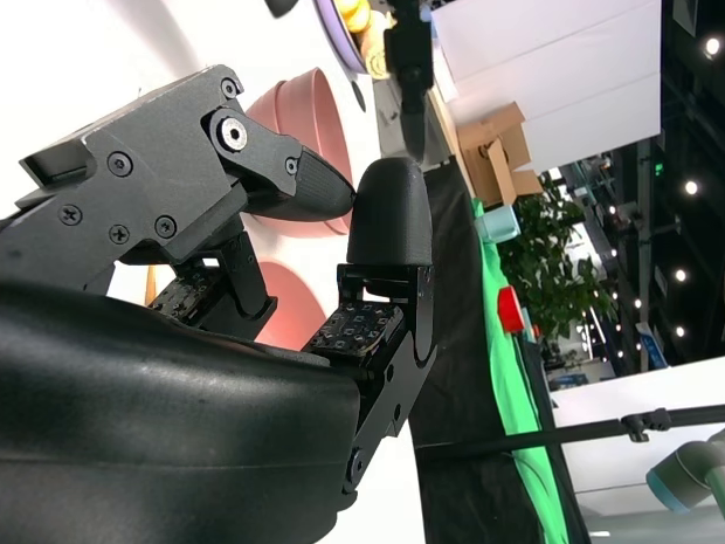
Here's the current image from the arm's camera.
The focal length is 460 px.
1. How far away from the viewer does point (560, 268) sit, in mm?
3752 mm
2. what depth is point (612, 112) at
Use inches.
87.3 in
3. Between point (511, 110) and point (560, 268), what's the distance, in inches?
78.4 in
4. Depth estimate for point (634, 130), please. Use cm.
229.5 cm
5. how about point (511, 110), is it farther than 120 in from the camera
Nope
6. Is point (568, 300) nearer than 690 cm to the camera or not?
Yep
